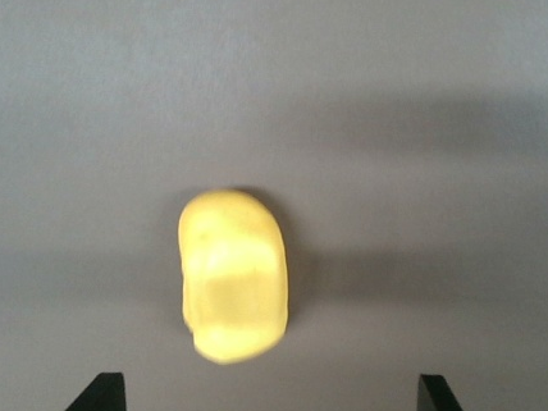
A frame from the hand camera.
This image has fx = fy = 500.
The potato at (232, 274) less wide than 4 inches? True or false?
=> true
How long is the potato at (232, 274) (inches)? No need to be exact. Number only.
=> 3
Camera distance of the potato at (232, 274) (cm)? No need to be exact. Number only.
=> 24
